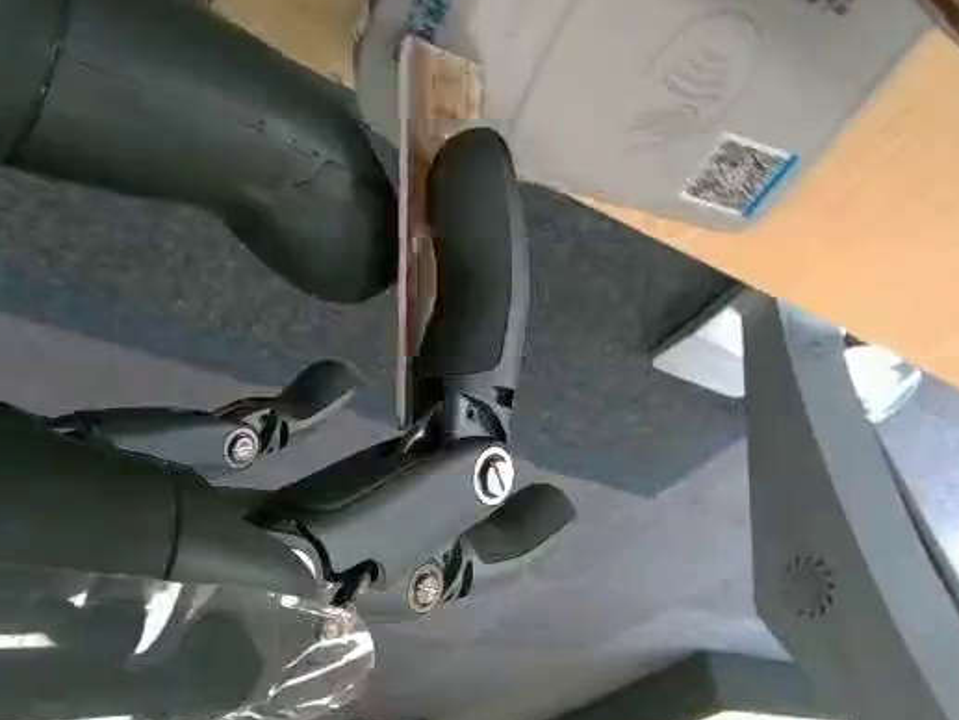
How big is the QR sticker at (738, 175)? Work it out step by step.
Actual size ~ 2.1 cm
Edge pixels: (714, 209), (761, 145)
Size in the image = sqrt((761 - 714)**2 + (209 - 145)**2) = 79 px
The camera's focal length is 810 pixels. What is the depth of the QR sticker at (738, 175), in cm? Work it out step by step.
Depth = focal length * actual size / size in the image = 810 * 2.1 / 79 = 21.5 cm
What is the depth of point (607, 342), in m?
1.503
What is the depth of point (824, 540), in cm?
116.0
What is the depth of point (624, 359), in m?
1.547
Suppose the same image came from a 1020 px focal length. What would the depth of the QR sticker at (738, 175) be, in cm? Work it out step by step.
Depth = focal length * actual size / size in the image = 1020 * 2.1 / 79 = 27.1 cm
